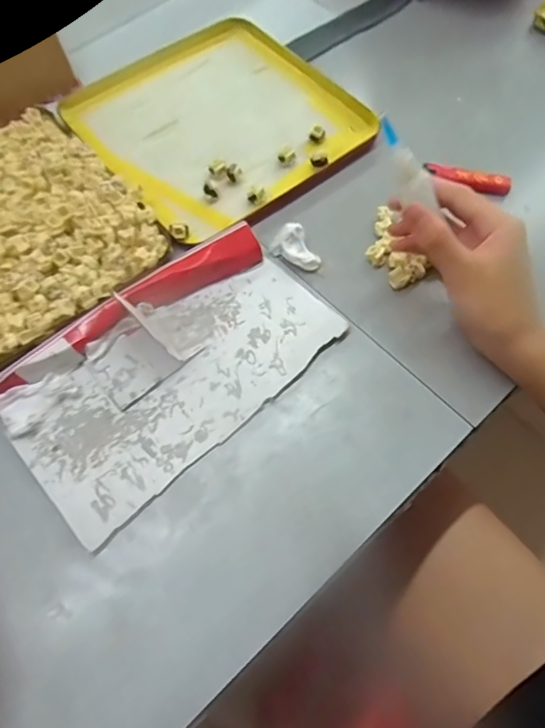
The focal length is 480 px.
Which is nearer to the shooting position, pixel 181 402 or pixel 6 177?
pixel 181 402

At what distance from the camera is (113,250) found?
375 millimetres

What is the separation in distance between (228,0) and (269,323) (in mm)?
509

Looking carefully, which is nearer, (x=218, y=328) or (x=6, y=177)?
(x=218, y=328)

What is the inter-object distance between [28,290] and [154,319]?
95mm

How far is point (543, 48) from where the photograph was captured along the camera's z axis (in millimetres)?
543

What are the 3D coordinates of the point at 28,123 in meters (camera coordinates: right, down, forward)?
(-0.232, -0.228, 0.452)

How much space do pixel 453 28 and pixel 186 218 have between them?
1.442ft

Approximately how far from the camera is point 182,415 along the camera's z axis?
0.339 m

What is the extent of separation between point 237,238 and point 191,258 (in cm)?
4.2

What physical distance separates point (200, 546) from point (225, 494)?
36mm

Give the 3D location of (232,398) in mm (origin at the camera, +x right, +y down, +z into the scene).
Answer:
(-29, 25, 344)

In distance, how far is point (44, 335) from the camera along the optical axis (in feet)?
1.156

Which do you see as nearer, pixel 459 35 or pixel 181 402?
pixel 181 402

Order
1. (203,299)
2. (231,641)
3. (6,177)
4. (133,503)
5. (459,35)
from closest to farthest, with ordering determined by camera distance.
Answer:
(231,641), (133,503), (203,299), (6,177), (459,35)

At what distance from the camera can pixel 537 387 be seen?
0.334 metres

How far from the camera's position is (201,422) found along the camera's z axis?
33.6cm

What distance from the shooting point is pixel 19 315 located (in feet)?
1.173

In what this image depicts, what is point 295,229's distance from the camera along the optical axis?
39.3 cm

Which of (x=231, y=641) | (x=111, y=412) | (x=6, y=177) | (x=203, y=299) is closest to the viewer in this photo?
(x=231, y=641)

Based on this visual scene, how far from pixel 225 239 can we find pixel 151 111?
8.20 inches

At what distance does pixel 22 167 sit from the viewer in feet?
1.415

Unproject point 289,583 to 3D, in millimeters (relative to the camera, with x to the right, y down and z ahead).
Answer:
(11, 136, 295)
